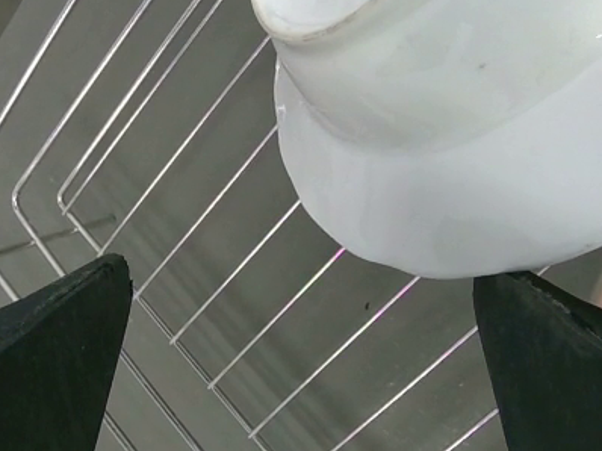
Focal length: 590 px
Q1. Pushing the dish rack @ x=2, y=206 from its left side in the image, would it travel toward the edge or the middle of the photo?
A1. the middle

Q2. If the camera pans steadily, which direction, right or left, makes the white bowl @ x=515, y=99 drop out of view soonest?
A2. left

